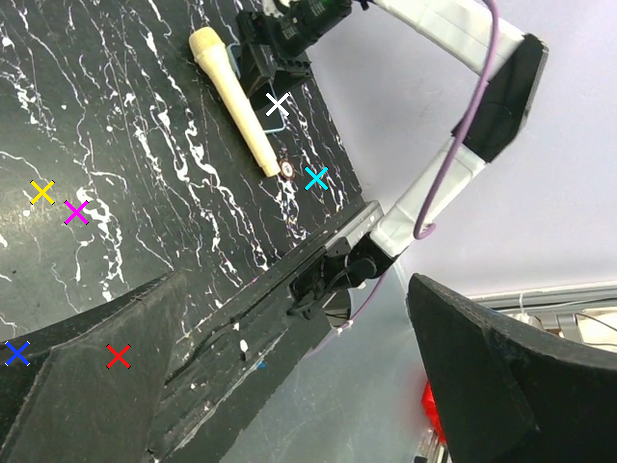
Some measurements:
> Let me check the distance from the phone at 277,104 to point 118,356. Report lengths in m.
0.649
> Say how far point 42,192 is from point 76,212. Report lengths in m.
0.035
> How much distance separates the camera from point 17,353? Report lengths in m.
0.068
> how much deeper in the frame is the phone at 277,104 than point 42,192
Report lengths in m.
0.317
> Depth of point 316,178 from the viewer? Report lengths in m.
0.736
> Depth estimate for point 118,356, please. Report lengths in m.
0.094
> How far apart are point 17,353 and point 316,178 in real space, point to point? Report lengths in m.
0.685
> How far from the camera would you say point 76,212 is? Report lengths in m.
0.389
